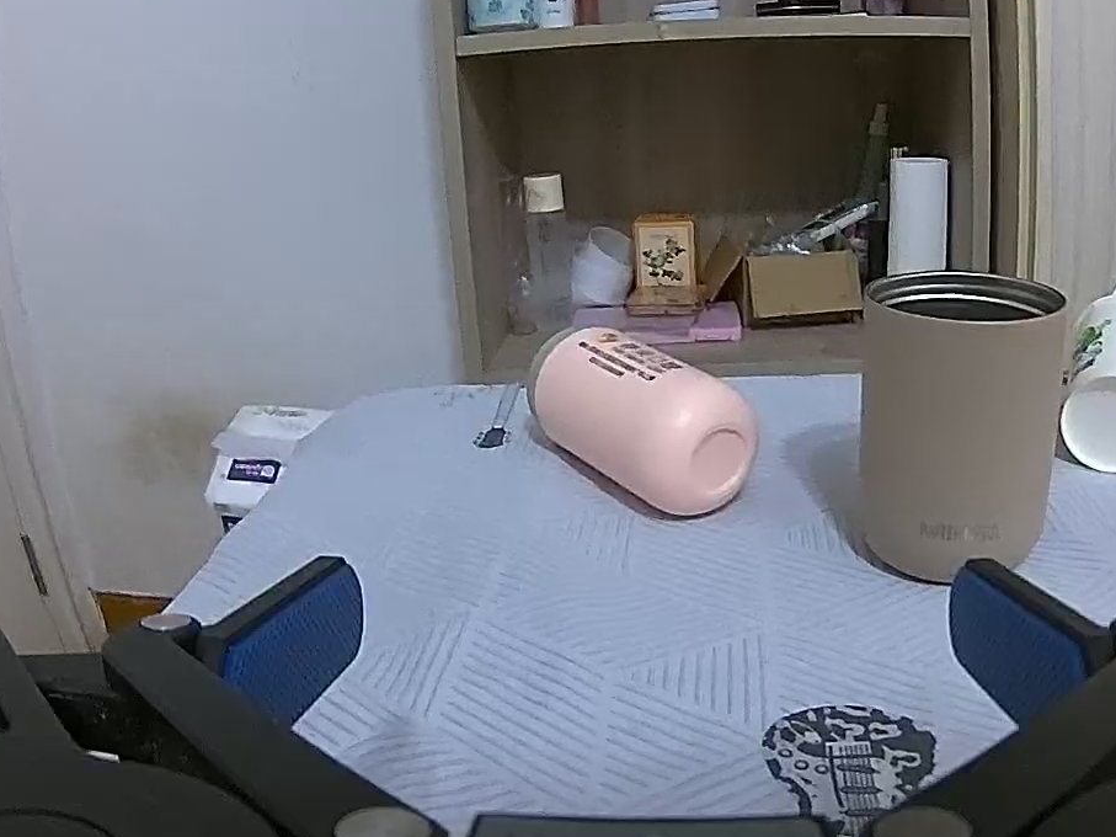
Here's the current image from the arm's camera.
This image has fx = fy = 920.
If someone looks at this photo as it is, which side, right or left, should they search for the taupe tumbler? right
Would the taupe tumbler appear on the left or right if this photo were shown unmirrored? right
